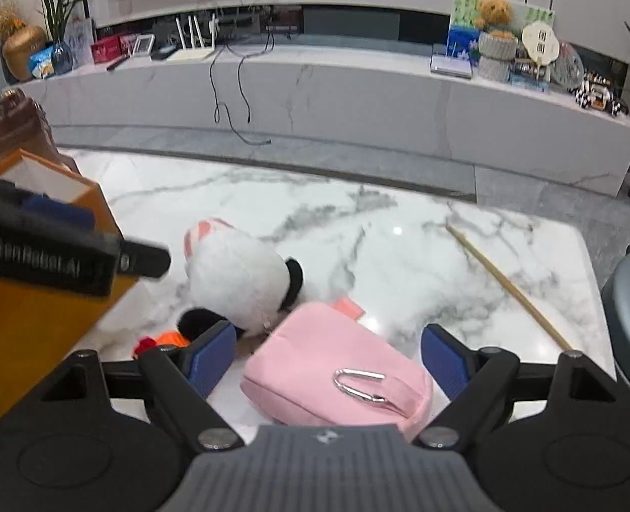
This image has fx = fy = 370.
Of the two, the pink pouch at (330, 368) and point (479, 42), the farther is point (479, 42).
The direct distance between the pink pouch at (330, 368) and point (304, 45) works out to 146.1 cm.
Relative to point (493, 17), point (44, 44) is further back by 56.6 cm.
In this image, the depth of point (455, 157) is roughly 126.3 cm.
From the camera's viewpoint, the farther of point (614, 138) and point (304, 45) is point (304, 45).
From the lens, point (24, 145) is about 44.8 cm away.
